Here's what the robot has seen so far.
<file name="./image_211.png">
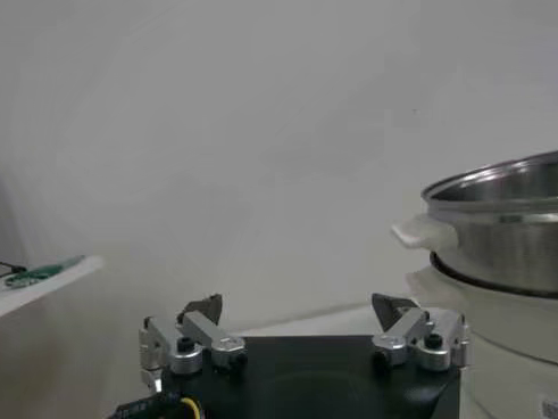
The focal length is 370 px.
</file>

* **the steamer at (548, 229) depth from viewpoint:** 9.9 inches.
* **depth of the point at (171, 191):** 27.5 inches.
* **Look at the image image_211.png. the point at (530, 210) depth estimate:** 10.2 inches.
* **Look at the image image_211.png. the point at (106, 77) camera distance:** 27.0 inches.
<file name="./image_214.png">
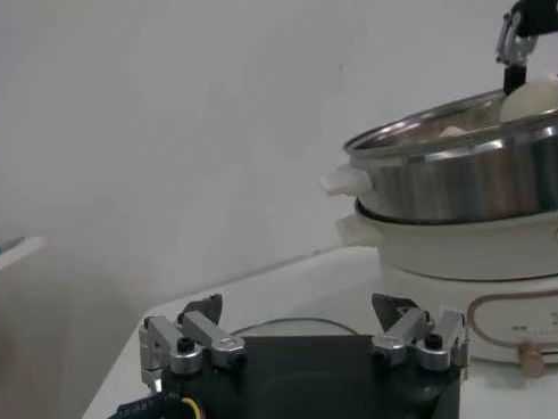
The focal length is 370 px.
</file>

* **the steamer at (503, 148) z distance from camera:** 10.6 inches.
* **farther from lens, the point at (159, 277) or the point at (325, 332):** The point at (159, 277).
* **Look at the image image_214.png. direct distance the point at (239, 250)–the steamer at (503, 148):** 21.1 inches.
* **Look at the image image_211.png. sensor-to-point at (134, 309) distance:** 28.9 inches.
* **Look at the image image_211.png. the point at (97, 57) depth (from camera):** 26.8 inches.
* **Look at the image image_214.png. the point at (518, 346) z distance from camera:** 12.2 inches.
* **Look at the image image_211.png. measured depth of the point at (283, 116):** 26.1 inches.
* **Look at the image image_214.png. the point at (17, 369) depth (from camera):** 30.0 inches.
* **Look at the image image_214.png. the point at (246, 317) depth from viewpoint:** 22.7 inches.
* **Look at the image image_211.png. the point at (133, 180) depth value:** 27.7 inches.
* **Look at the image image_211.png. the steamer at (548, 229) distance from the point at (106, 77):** 27.9 inches.
